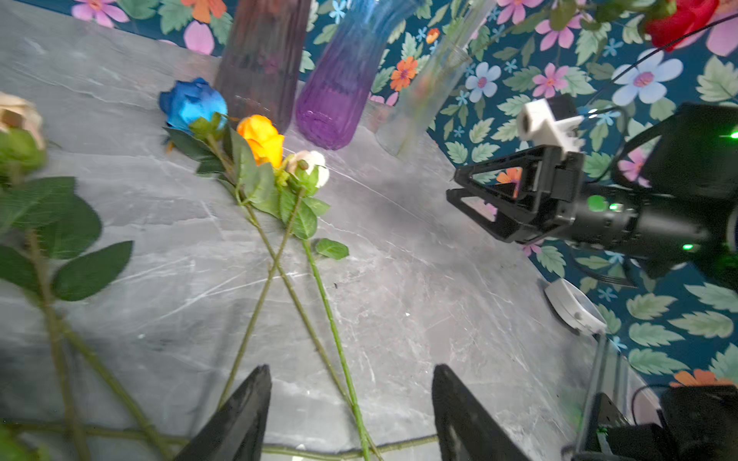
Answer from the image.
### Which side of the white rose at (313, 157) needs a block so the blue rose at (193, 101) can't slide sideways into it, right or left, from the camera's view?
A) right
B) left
B

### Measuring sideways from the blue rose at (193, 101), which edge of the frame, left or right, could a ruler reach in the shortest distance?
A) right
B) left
B

